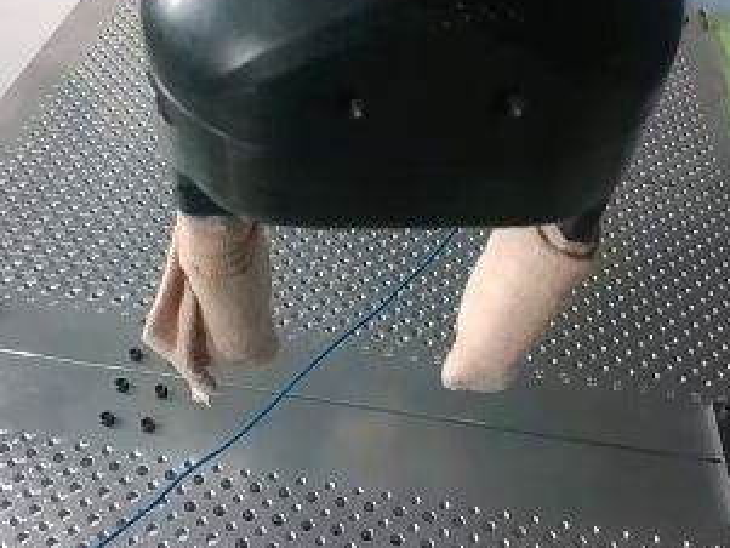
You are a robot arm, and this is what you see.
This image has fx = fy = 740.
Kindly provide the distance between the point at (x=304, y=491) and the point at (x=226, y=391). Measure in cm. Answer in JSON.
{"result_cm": 10.1}
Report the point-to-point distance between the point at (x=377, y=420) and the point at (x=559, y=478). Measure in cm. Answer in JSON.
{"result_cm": 13.4}
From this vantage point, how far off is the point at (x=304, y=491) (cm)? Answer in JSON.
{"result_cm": 50.2}
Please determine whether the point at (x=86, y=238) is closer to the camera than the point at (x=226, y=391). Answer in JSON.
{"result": false}
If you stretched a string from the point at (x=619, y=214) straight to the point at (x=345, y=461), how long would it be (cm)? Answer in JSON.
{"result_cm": 38.4}
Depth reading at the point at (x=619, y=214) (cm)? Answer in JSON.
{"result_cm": 73.0}
